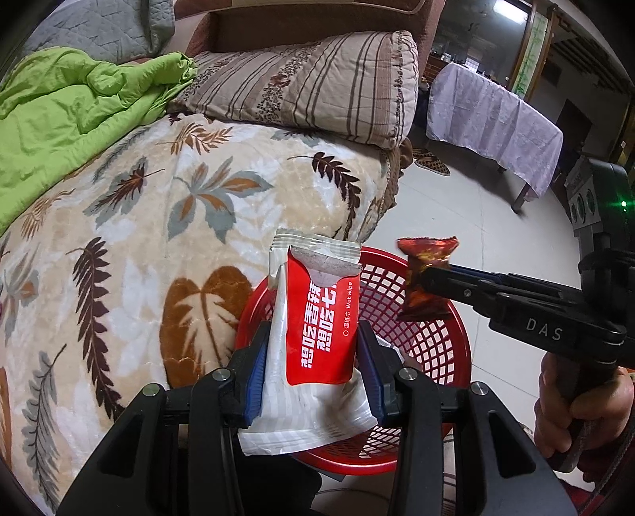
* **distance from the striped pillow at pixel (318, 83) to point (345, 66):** 2.8 inches
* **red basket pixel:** (437, 357)
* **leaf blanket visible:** 1
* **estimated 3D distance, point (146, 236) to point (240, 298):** 5.2 inches
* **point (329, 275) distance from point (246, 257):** 5.6 inches
